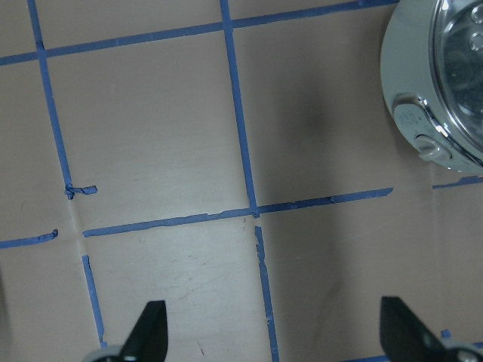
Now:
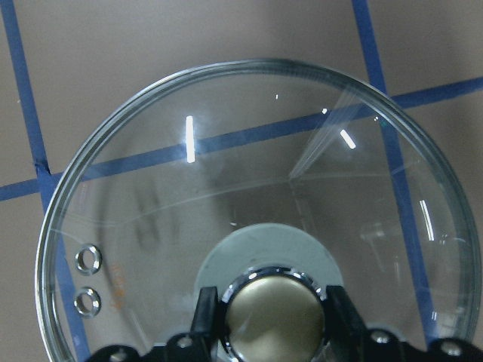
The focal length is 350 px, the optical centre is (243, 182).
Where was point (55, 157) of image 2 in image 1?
[47, 38]
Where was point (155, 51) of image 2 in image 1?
out of view
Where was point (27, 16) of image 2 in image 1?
out of view
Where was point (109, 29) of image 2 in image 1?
out of view
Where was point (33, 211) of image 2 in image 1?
[35, 69]
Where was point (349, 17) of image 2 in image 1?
out of view
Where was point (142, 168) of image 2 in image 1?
[96, 47]
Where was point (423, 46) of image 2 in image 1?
out of view
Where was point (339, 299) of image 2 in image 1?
on the gripper
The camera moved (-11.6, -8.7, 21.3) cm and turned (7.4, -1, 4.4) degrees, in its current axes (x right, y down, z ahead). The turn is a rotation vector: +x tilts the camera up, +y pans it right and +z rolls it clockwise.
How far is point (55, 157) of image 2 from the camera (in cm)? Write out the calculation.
In image 1: (47, 38)
Lens distortion: small
With the camera's turn undone = (47, 38) rotated by (-7.4, 1, -4.4) degrees = (54, 104)
Disparity in y = 104 − 157 = -53 px
Pixels from centre = 104 − 182 = -78 px
Depth = (focal length × move down − pixels from centre × move ahead) ÷ disparity = (350 × (-8.7) − (-78) × 21.3) ÷ (-53) = (-3045 − (-1661.4)) ÷ (-53) = -1383.6 ÷ (-53) = 26.1 cm
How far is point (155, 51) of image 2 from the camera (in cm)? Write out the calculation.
In image 1: out of view, so can't triangulate
Estimated depth ≈ 24.7 cm
